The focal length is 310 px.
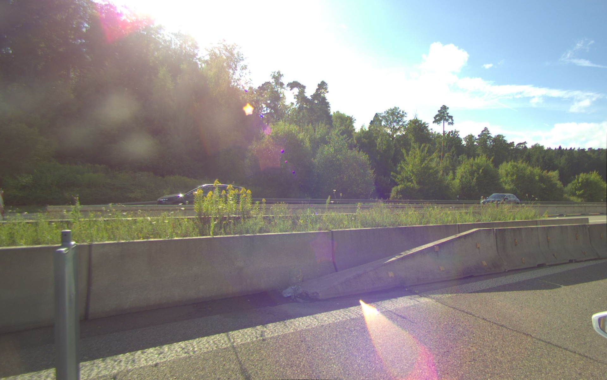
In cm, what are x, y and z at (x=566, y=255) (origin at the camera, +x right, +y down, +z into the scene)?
(604, 140, 721)

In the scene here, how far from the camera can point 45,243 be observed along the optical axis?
11.8ft

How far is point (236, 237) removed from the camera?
15.1 ft

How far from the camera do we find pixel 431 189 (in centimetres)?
3985

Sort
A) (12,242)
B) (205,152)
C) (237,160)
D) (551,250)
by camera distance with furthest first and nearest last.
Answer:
(205,152), (237,160), (551,250), (12,242)

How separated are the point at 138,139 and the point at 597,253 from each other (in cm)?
3912

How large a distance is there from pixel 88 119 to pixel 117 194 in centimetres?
2265

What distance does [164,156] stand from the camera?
3369 cm

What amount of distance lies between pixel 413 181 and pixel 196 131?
1147 inches

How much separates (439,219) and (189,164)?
3451cm

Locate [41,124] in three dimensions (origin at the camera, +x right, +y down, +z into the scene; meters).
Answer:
(-24.52, -6.02, 28.87)

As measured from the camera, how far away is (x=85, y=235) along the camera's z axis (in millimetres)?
4047

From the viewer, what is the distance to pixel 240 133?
133ft

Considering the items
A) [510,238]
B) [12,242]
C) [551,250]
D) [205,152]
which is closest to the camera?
[12,242]

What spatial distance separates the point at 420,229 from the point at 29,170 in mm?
30448

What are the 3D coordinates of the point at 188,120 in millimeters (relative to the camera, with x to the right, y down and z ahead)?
(-15043, -8804, 39835)

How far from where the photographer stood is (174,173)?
31.7 m

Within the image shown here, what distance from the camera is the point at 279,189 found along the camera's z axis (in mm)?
28675

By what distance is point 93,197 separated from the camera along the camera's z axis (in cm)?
2165

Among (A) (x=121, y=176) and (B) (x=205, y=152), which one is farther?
(B) (x=205, y=152)

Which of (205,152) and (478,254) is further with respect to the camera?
(205,152)

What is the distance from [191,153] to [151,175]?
41.6ft

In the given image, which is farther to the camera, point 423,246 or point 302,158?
point 302,158
